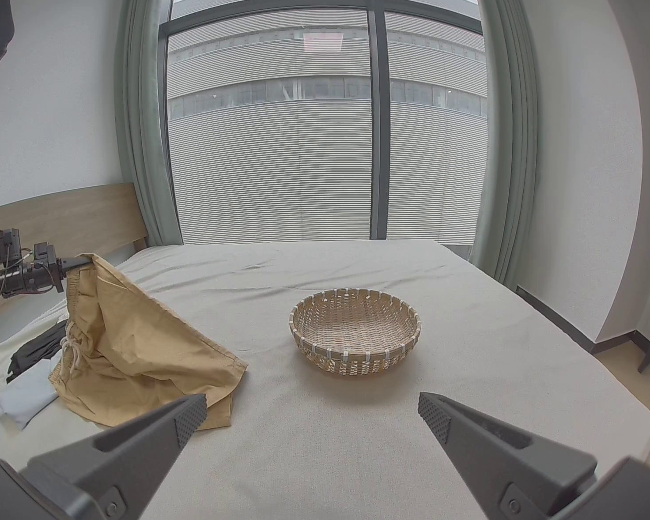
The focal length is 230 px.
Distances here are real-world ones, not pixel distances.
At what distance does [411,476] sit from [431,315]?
0.44 m

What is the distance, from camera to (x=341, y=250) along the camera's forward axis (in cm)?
120.7

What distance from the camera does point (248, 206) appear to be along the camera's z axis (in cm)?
146.6

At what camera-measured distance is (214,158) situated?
1.36 meters

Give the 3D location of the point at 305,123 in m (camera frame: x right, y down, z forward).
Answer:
(-0.114, -0.856, 1.333)

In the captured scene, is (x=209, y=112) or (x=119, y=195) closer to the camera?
(x=119, y=195)

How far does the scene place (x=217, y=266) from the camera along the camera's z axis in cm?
97.6

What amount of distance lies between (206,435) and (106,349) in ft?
0.86

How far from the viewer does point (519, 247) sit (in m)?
1.30

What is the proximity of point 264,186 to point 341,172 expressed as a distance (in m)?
0.50

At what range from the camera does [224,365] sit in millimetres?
360

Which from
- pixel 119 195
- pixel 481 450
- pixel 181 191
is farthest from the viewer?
pixel 181 191

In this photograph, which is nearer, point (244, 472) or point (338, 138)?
point (244, 472)

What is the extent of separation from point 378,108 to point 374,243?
2.652 feet

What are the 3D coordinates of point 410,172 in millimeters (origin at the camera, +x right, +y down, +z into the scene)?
(529, -543, 1348)

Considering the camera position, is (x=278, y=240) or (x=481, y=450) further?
(x=278, y=240)

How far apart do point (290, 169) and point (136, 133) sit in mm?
1046

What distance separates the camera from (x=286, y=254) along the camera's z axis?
3.781 feet

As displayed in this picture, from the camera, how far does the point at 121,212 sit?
1122 millimetres

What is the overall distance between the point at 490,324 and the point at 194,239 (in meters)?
1.72

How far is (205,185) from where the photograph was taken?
140.2 cm

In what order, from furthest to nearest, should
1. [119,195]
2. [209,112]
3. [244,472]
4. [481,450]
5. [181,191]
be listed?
[181,191] > [209,112] > [119,195] > [244,472] > [481,450]

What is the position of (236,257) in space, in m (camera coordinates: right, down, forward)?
(-0.446, -0.020, 1.110)
